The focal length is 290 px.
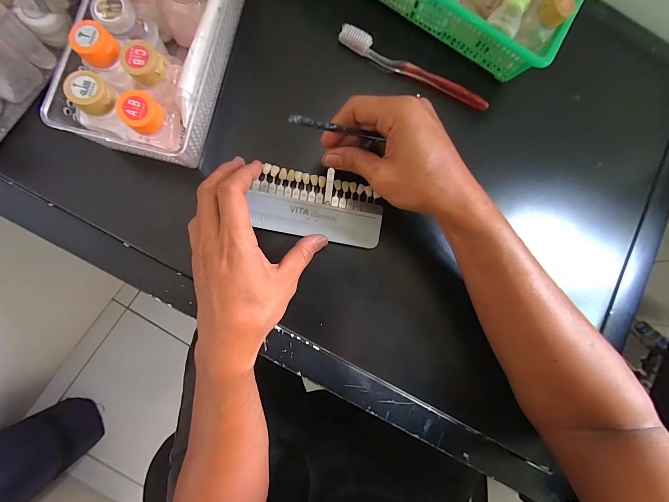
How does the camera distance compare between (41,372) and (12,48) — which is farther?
(41,372)

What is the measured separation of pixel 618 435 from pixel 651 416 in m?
0.03

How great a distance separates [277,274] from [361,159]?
0.422ft

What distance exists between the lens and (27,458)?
659 mm

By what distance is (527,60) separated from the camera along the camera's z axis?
0.30 meters

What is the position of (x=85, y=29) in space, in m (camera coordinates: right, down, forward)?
(-0.196, -0.174, 0.226)

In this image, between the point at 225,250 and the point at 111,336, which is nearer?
the point at 225,250

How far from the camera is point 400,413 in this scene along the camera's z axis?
0.29 m

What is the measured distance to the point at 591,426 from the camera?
0.24 m

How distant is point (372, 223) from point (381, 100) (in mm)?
121

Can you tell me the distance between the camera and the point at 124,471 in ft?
2.93

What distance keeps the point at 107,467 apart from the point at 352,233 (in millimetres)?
1157

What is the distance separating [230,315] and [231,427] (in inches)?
4.73

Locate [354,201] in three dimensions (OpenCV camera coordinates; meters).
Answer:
(0.022, -0.054, 0.312)

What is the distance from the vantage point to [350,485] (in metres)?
0.36

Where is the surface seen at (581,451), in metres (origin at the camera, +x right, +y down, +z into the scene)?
(0.200, 0.162, 0.233)

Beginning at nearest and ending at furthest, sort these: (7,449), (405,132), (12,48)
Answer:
(405,132) → (12,48) → (7,449)

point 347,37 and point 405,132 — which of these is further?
point 347,37

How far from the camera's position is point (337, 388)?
0.957ft

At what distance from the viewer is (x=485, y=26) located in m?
0.30

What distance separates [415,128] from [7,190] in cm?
37.4

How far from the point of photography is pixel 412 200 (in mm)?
246

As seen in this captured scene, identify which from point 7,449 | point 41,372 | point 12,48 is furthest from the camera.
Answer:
point 41,372
